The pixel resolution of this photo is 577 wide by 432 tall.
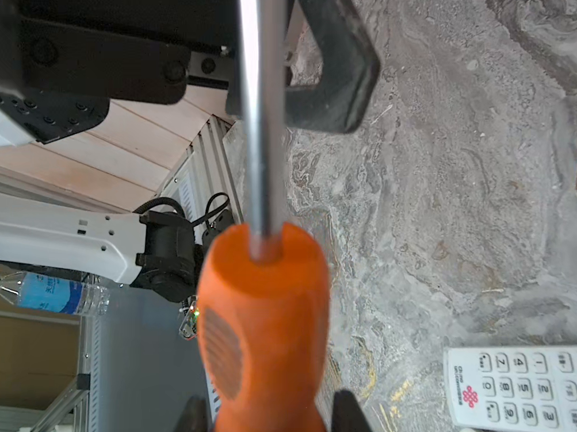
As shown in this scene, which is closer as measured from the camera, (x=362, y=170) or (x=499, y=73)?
(x=499, y=73)

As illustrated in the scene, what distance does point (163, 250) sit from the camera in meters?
0.422

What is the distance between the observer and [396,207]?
0.385 metres

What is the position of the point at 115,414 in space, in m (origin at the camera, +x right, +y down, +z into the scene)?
(-0.300, 0.320, 0.663)

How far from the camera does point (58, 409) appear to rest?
2.617 ft

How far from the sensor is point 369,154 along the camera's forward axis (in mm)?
428

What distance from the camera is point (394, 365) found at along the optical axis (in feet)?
1.137

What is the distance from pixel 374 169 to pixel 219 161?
0.318 m

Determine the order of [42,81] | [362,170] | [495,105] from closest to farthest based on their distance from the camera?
[42,81] → [495,105] → [362,170]

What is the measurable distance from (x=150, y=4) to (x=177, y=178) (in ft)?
2.166

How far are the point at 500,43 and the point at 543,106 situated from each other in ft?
0.251

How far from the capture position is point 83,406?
30.27 inches

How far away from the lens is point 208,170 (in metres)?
0.672

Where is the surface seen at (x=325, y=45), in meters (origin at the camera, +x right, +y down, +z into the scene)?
(0.007, -0.034, 0.080)

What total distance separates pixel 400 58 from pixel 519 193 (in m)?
0.199

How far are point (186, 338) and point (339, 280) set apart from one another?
249 mm

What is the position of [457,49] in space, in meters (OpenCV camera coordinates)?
(0.165, -0.156, 0.385)

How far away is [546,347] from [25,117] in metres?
0.346

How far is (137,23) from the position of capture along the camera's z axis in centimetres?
11.7

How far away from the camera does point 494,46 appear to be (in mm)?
358

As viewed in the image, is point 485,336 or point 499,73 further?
point 499,73

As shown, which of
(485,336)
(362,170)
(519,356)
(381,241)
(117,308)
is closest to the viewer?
(519,356)

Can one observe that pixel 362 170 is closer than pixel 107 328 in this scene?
Yes
